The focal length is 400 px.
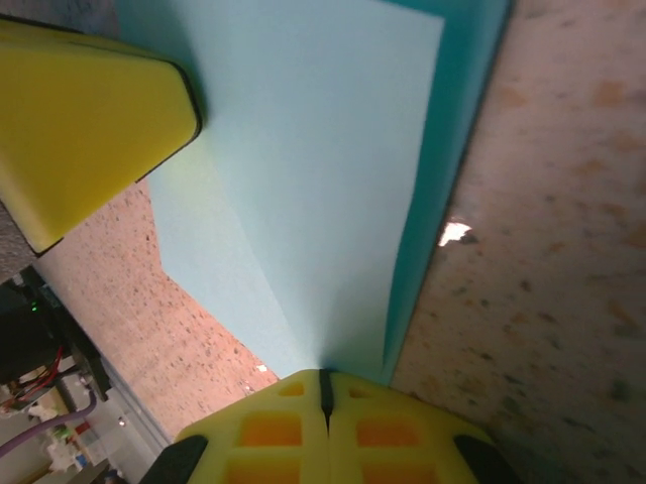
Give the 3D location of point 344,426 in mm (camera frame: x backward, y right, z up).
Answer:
(-65, 3, -30)

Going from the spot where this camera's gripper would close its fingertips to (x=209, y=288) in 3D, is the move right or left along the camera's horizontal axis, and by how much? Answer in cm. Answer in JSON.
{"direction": "left", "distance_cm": 3.7}

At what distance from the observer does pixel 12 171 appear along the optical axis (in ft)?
0.205

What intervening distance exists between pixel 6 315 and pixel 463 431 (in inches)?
17.39

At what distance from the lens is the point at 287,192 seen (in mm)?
76

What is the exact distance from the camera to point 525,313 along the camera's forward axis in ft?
0.175

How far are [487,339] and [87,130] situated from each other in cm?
7.5

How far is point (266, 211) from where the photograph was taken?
84mm

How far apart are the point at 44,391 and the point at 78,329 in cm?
10.8

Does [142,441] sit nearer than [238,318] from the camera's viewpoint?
No

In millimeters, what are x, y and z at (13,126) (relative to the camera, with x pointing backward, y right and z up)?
(-61, -49, 19)

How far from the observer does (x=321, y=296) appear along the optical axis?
0.082m

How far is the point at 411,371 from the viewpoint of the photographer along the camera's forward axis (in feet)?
0.241

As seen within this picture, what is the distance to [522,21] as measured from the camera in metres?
0.041

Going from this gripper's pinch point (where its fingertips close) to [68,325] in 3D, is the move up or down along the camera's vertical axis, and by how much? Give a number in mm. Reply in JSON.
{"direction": "down", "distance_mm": 39}

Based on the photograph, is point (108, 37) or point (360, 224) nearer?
point (360, 224)

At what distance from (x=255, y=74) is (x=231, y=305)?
6.8 cm

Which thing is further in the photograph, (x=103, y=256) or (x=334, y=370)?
(x=103, y=256)

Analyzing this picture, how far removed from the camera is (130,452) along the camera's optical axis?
1.442 ft

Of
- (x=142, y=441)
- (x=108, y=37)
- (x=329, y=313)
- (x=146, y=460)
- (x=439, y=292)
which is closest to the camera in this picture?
(x=439, y=292)

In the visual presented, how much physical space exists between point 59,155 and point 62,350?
15.65 inches

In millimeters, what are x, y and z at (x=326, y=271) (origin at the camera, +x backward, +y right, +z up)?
(-78, 0, -5)

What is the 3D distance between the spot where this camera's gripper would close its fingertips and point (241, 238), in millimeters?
42

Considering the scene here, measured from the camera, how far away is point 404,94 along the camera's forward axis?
0.170ft

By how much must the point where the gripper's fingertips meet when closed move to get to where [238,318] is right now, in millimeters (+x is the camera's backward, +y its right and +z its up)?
(-22, -26, 14)

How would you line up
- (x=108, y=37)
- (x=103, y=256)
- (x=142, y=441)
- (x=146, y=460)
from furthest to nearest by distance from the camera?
1. (x=146, y=460)
2. (x=142, y=441)
3. (x=103, y=256)
4. (x=108, y=37)

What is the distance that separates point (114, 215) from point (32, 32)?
89 mm
